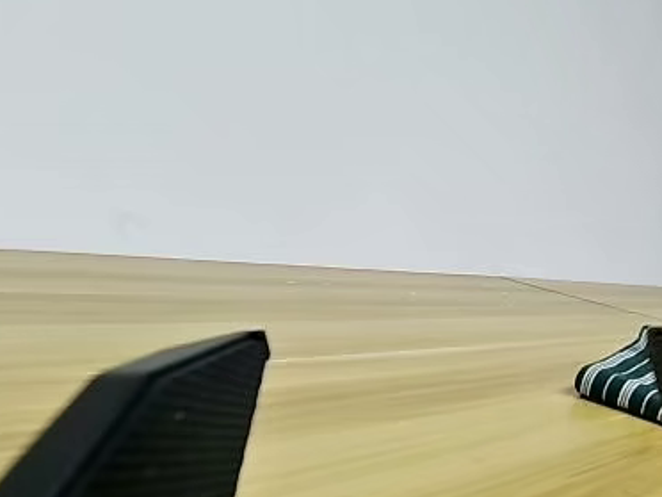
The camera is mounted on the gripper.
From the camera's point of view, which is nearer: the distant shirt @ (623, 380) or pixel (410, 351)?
the distant shirt @ (623, 380)
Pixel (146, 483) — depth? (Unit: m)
approximately 0.062 meters
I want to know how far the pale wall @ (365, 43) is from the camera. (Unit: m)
approximately 0.769 meters
